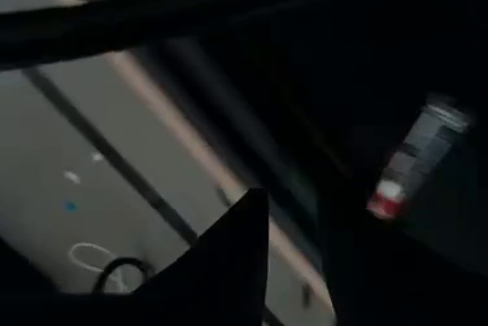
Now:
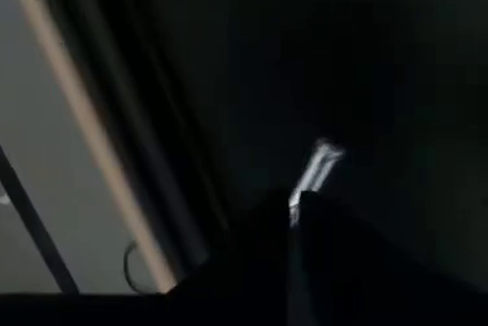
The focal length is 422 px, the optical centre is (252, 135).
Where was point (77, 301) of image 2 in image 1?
on the gripper
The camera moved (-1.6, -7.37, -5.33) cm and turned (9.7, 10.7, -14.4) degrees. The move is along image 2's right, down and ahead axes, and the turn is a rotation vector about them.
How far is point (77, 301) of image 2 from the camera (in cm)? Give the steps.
Match in image 1: it moves with the camera, so can't triangulate
Depth by eye ≈ 3.5 cm
